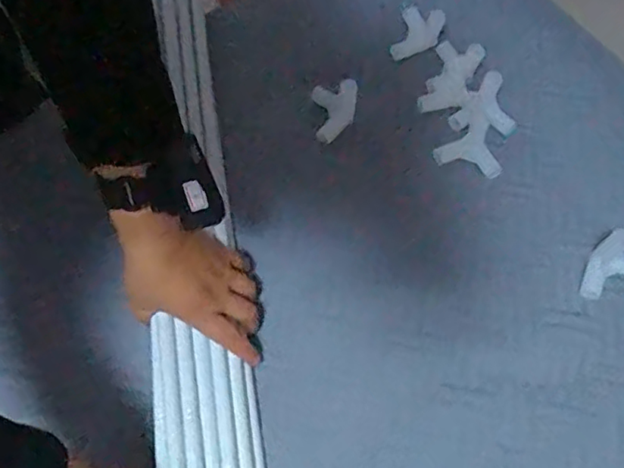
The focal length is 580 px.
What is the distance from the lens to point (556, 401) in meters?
0.546

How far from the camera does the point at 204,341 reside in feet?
1.748

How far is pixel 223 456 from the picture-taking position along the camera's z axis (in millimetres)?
501

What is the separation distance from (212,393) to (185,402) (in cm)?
2.5

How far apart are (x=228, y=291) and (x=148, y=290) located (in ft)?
0.234

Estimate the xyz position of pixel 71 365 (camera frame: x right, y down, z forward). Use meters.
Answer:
(-0.242, 0.132, 0.585)

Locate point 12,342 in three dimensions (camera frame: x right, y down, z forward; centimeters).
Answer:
(-29.5, 10.7, 57.3)

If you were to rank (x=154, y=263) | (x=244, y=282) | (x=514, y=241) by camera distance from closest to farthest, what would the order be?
(x=154, y=263) → (x=244, y=282) → (x=514, y=241)

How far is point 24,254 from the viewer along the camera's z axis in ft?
2.016

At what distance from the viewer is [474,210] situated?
631 mm

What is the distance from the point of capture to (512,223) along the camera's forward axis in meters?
0.620

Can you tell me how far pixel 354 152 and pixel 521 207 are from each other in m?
0.192

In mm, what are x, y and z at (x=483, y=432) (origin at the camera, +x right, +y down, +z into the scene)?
(157, 181, 536)

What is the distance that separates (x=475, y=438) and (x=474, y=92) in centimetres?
36.3

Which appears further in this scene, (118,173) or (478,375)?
(478,375)

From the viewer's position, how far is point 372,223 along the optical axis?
63.0 centimetres

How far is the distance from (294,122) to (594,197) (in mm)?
345

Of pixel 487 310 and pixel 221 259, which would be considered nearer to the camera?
pixel 221 259

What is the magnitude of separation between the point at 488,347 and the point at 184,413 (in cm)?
29.7

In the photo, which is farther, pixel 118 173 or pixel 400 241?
pixel 400 241

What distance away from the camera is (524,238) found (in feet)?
2.009

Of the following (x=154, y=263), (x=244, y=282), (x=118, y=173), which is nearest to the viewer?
(x=118, y=173)

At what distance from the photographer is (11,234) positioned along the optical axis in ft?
2.020
